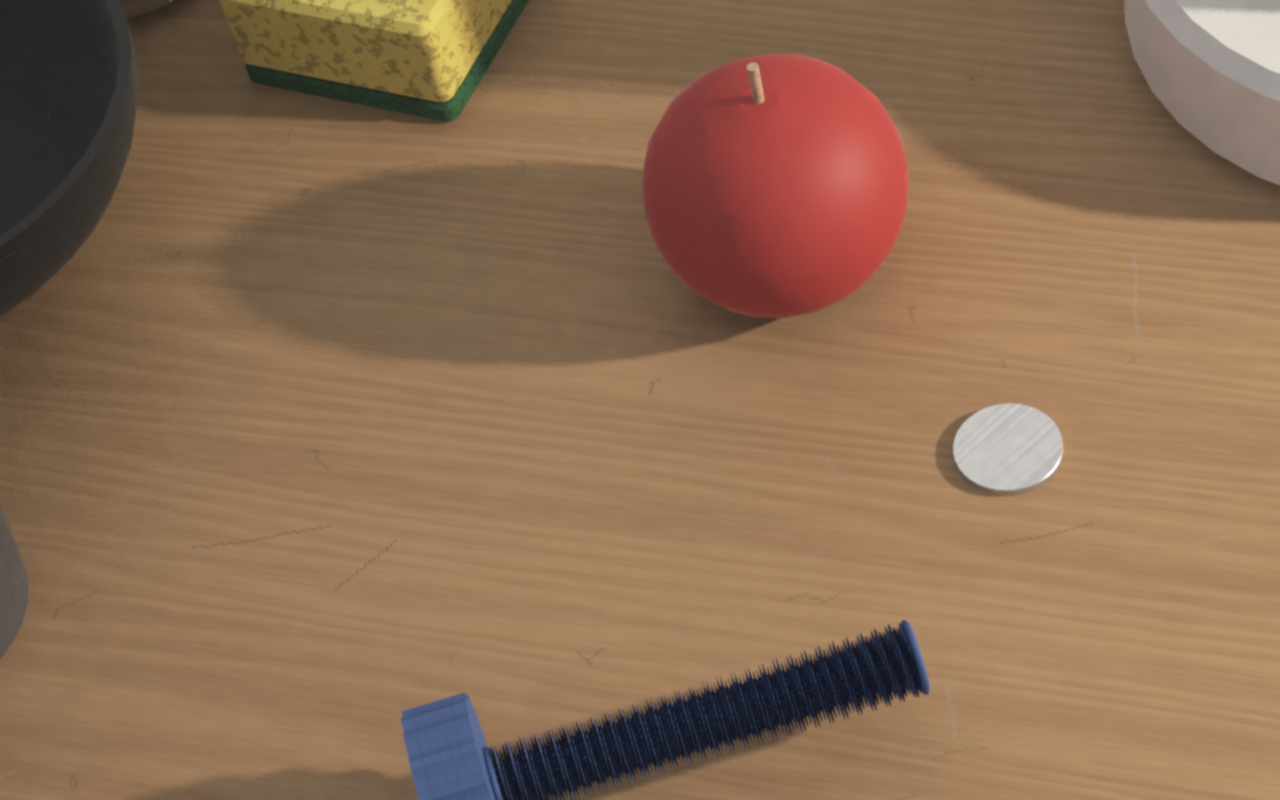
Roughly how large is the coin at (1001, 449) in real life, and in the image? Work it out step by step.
True span ≈ 2.4 cm
Edge pixels: (953, 454), (1062, 443)
Apparent span = √((1062 − 953)² + (454 − 443)²) = 110 px
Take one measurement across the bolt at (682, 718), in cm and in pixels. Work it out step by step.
True span ≈ 10.3 cm
Edge pixels: (409, 764), (927, 678)
Apparent span = √((927 − 409)² + (764 − 678)²) = 525 px
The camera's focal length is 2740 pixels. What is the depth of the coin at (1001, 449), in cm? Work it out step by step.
Depth = focal length × true span / apparent span = 2740 × 2.4 / 110 = 59.8 cm
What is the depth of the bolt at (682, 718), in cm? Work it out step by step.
Depth = focal length × true span / apparent span = 2740 × 10.3 / 525 = 53.8 cm
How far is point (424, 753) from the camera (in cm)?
52.6
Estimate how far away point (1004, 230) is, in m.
0.632
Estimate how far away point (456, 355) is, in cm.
63.7
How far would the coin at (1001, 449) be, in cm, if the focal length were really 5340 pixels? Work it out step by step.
Depth = focal length × true span / apparent span = 5340 × 2.4 / 110 = 116.5 cm
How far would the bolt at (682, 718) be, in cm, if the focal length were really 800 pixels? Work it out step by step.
Depth = focal length × true span / apparent span = 800 × 10.3 / 525 = 15.7 cm
